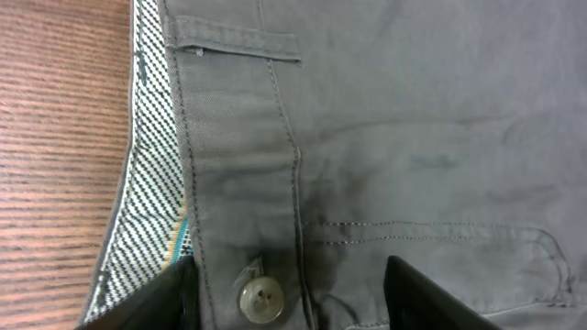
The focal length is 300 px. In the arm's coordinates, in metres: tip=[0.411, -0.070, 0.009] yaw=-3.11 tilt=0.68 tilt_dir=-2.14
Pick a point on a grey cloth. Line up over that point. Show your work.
Grey cloth: pixel (382, 115)
Going straight down, the gripper lands at: (271, 259)
Gap right in the picture ≈ 0.056 m
Gap up in the picture ≈ 0.062 m
Picture right, in the arm's axes = (cos(yaw), sin(yaw)) = (cos(-3.11), sin(-3.11)) = (-1.000, -0.032)
Picture up, in the arm's axes = (-sin(yaw), cos(yaw)) = (0.032, -1.000)
Move = gap right × picture right + gap up × picture up = 0.056 × (-1.000, -0.032) + 0.062 × (0.032, -1.000) = (-0.054, -0.064) m
New position = tip + move = (0.411, -0.070) + (-0.054, -0.064) = (0.357, -0.134) m
Length of the move = √((-0.054)² + (-0.064)²) = 0.084 m
Lined up before moving (within 0.02 m)? 0.084 ≥ 0.02, so no
